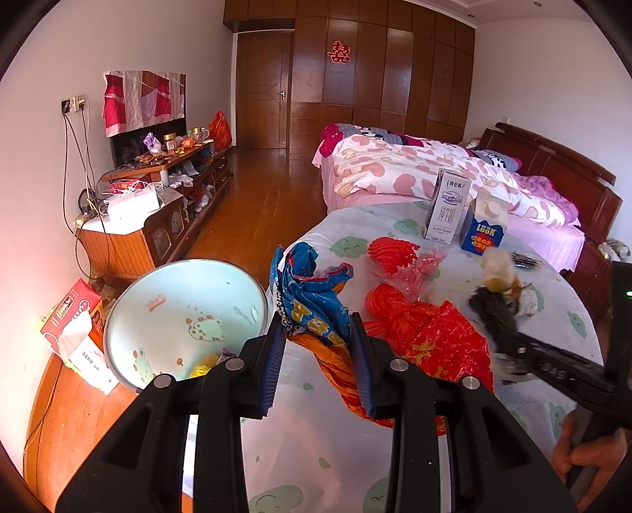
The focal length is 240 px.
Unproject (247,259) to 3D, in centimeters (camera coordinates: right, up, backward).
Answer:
(-38.2, 0.3, -132.5)

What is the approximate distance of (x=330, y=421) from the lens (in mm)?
164

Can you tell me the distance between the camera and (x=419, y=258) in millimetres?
299

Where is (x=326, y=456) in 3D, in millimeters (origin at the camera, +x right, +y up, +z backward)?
(8, -152, -143)

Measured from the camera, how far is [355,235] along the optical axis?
0.391 metres

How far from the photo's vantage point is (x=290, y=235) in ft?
5.111

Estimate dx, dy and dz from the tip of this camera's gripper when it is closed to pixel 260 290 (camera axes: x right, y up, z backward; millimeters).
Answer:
(-70, -4, -165)

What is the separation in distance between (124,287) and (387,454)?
1420mm

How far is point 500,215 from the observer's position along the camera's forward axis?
0.342 m

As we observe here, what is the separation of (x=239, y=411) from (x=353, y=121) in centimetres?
355.1

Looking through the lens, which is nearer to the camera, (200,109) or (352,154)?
(352,154)

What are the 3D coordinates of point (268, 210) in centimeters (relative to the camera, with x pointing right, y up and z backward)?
(-37.0, 37.7, -182.8)

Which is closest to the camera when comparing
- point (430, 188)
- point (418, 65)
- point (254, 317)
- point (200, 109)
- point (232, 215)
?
point (254, 317)

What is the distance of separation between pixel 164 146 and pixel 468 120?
4013 millimetres

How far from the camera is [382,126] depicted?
298.5 cm

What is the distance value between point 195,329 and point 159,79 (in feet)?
5.364

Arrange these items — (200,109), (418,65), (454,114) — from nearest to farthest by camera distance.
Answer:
1. (200,109)
2. (418,65)
3. (454,114)

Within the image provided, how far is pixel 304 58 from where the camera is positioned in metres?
2.396

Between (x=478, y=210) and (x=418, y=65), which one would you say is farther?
(x=418, y=65)

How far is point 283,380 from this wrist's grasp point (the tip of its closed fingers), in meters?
0.099

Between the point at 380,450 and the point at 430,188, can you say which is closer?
the point at 380,450

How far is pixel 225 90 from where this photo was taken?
2.807 metres

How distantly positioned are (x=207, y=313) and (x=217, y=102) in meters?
3.359

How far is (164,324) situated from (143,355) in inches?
2.78

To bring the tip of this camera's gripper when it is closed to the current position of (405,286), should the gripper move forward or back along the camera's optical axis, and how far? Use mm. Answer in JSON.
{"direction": "forward", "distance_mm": 129}

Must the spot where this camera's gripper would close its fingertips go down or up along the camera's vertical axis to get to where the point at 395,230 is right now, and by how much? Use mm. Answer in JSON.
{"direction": "up", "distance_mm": 88}

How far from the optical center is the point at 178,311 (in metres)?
0.362
